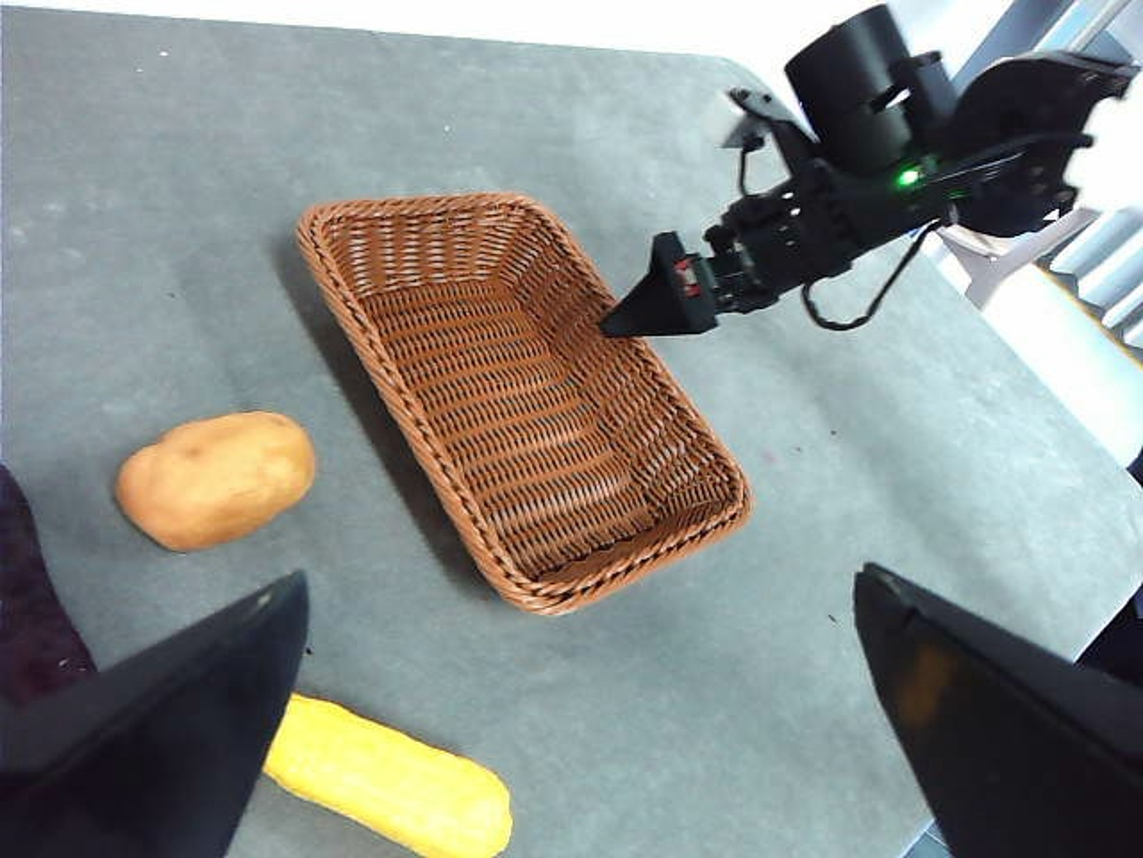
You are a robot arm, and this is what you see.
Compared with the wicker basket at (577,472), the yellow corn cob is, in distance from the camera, closer.
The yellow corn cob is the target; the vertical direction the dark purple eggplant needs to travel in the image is down.
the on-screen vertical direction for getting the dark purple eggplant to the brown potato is up
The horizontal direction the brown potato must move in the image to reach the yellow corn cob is right.
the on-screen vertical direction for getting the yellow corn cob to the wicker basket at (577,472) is up
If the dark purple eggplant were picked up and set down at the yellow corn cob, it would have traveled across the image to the right.
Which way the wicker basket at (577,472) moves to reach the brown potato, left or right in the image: left.
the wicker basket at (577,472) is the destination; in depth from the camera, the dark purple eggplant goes farther
